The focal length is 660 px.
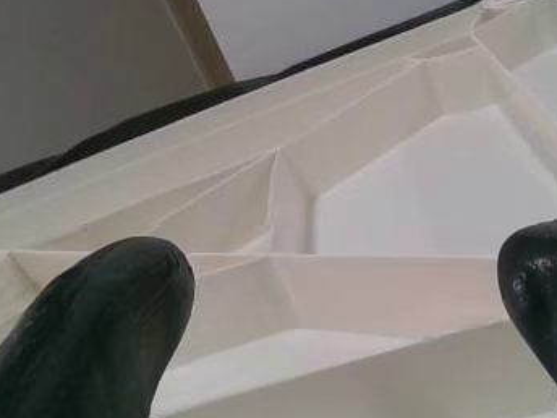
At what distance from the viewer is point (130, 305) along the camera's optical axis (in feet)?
0.27

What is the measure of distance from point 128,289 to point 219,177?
0.23 m

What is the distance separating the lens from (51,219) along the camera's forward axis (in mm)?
401

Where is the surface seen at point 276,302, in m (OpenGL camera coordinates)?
(-0.001, -0.029, -0.209)

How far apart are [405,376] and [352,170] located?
0.17 meters

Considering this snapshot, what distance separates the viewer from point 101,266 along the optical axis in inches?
3.33

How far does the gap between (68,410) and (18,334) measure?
11 millimetres

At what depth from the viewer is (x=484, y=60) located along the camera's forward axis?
0.31m

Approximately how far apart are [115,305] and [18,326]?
0.01 m

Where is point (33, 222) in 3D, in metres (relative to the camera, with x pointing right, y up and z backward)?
(-0.151, -0.008, -0.407)

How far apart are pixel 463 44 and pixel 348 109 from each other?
0.07 metres

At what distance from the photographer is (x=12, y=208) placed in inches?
17.03

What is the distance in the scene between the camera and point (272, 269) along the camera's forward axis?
20.4 centimetres

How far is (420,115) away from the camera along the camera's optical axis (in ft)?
1.06

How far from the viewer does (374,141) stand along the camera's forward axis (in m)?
0.31

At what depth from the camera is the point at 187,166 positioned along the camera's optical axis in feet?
1.21

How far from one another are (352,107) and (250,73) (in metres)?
0.29

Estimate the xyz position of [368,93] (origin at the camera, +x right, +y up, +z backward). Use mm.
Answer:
(45, 58, -324)
